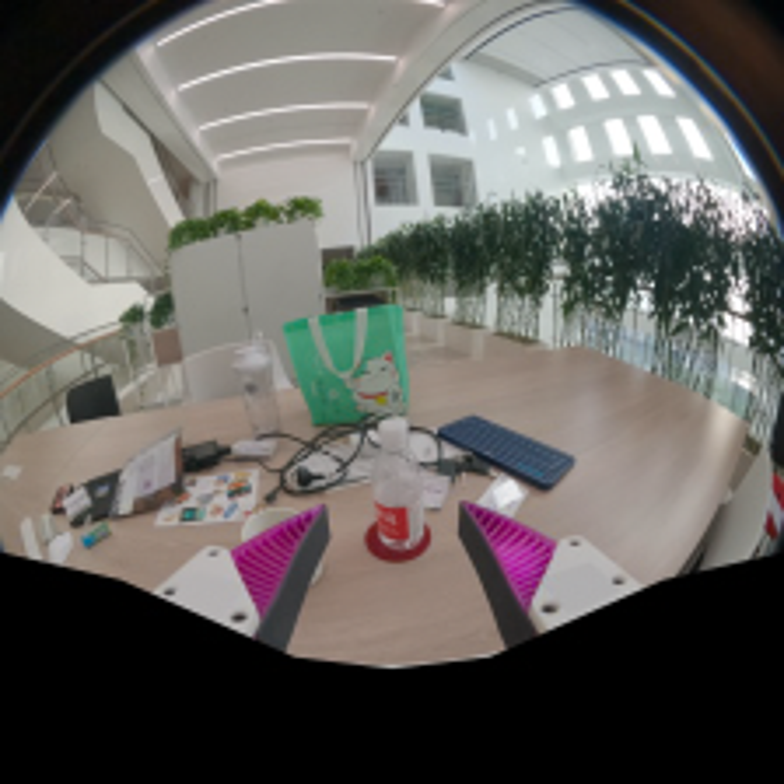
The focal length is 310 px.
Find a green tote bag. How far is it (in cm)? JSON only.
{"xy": [348, 365], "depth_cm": 65.0}
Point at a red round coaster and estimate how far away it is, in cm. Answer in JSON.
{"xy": [372, 537], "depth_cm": 38.1}
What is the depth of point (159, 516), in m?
0.39
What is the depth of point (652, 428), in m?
0.53
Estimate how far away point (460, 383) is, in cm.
92.5
